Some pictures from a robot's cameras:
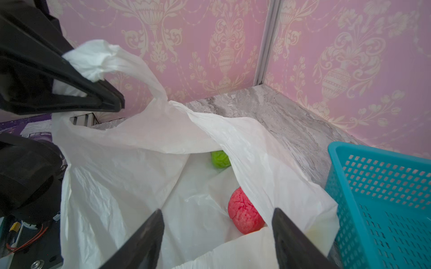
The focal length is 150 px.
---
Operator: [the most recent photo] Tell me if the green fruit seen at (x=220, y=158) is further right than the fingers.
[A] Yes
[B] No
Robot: A
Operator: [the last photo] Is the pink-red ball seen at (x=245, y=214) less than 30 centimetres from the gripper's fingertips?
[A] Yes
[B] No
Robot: A
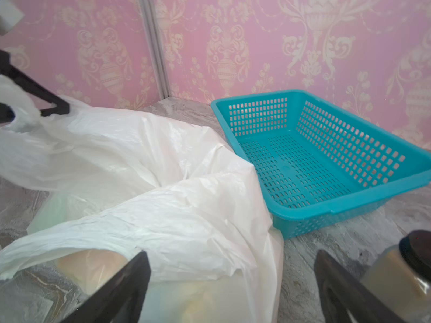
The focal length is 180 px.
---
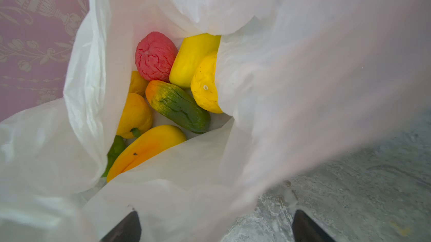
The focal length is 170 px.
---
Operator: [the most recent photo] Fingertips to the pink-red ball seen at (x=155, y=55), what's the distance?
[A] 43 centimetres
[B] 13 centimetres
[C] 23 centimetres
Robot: C
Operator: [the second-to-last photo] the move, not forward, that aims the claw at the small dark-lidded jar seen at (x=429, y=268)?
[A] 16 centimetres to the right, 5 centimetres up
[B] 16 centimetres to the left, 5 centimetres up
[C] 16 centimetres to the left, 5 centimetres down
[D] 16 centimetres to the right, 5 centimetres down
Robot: D
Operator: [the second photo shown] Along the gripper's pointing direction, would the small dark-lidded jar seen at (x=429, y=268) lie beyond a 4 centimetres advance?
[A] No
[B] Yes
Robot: A
